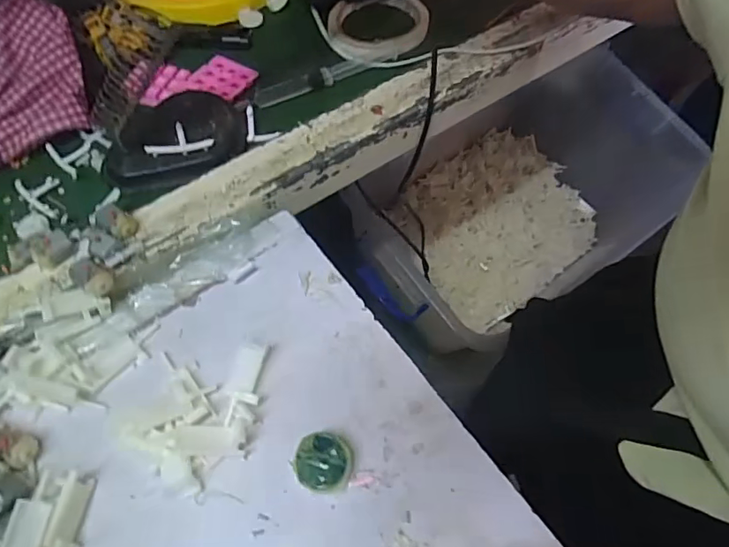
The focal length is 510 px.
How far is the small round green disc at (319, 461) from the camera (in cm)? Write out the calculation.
Endpoints: (292, 461), (354, 461)
True span ≈ 3.7 cm
Apparent span = 354 - 292 = 62 px
Depth = focal length · true span / apparent span = 510 · 3.7 / 62 = 30.4 cm
